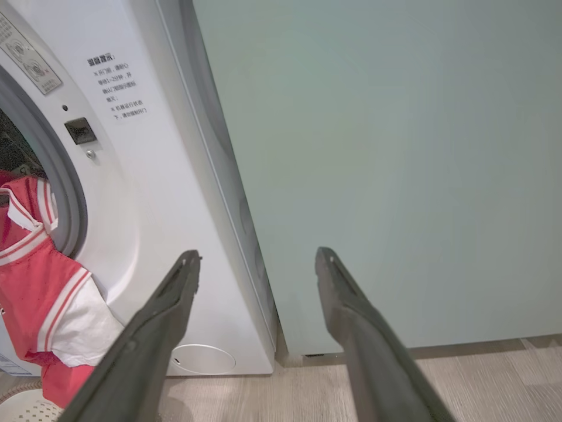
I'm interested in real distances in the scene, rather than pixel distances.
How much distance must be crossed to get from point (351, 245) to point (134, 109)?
0.815 feet

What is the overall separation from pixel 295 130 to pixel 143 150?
0.133 m

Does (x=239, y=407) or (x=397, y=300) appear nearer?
(x=397, y=300)

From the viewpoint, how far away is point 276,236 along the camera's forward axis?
1.016 feet

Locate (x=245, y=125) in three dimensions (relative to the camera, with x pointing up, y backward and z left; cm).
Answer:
(7.0, -23.6, 3.0)

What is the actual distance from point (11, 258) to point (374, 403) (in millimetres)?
439

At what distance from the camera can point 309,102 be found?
227 mm

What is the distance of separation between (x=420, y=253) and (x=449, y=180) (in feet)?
0.307

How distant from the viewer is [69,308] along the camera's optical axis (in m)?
0.355

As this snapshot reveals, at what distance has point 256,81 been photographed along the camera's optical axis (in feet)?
0.710

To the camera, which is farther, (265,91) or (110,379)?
(265,91)

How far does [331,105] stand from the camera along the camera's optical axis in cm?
22.9

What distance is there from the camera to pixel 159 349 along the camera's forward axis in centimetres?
6.5

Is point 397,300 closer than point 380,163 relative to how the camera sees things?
No

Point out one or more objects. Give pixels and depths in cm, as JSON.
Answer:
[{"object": "grey gasket", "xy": [51, 152], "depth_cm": 26.0}, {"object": "washing machine", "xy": [156, 204], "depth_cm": 27.6}, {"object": "pale green cabinet", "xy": [408, 147], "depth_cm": 25.2}]

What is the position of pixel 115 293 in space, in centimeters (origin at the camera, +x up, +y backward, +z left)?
(-11.3, -37.0, 22.6)

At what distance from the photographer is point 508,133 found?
24.8 centimetres

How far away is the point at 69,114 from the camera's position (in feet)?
0.784
